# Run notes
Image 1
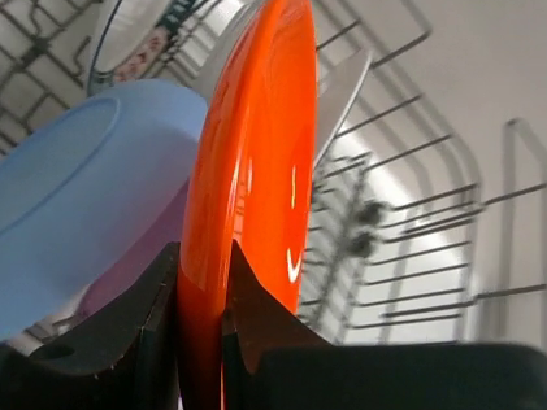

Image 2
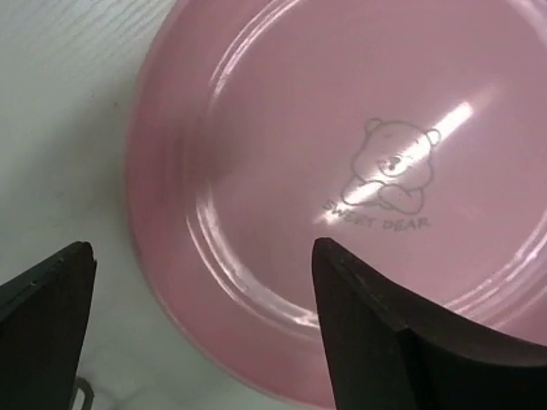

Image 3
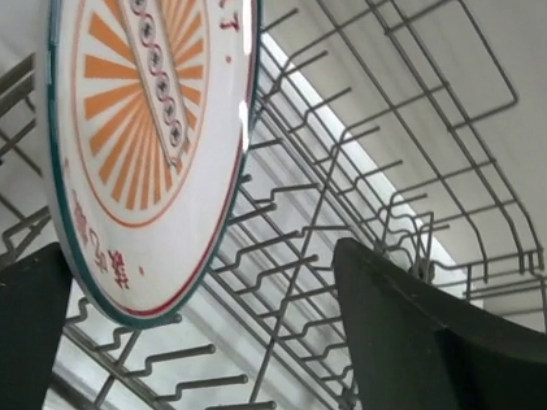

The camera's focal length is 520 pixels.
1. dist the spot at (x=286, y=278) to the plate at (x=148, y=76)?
approx. 13 inches
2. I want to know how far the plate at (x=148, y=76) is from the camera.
approx. 7 inches
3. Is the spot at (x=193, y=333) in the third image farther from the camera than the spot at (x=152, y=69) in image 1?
no
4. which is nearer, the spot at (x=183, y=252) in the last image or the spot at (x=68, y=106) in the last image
the spot at (x=68, y=106) in the last image
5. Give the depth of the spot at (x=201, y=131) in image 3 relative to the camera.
approx. 9 inches
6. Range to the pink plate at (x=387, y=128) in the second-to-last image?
approx. 8 inches
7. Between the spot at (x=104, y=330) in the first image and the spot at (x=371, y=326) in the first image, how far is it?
approx. 23 inches
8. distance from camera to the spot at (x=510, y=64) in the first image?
approx. 23 inches
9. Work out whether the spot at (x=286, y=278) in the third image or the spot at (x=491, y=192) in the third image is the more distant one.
the spot at (x=491, y=192) in the third image
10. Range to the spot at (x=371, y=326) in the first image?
approx. 25 inches
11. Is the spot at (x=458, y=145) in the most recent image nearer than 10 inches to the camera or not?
no
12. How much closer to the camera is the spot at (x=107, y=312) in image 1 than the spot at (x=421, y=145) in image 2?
4 inches
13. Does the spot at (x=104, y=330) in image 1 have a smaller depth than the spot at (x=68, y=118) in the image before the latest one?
yes
